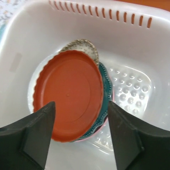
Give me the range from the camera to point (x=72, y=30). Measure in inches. 12
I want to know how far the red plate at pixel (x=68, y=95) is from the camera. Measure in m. 0.28
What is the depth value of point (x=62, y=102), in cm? 28
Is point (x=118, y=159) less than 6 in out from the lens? yep
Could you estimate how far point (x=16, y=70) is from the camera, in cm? 32
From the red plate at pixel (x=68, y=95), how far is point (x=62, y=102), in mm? 19
